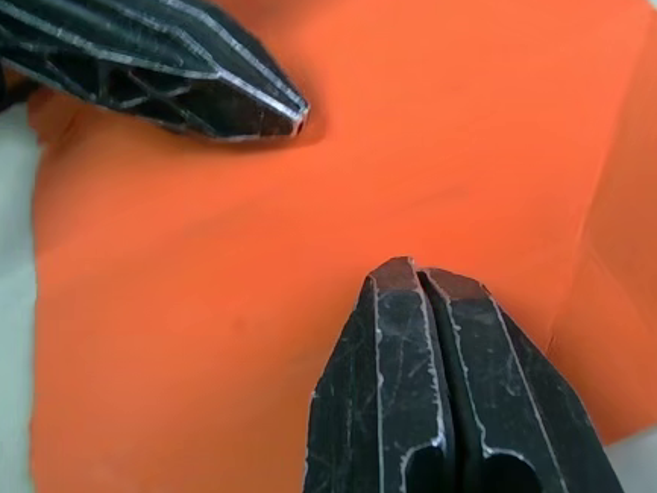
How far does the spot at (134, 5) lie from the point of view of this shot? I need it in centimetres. Around 11.9 centimetres.
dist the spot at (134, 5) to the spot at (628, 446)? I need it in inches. Roughly 4.6 inches.
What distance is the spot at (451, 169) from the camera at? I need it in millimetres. It's about 114 millimetres away.
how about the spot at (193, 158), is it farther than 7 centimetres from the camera yes
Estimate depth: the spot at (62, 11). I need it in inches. Close to 4.6 inches.
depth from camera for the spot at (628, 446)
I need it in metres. 0.084 metres, roughly.
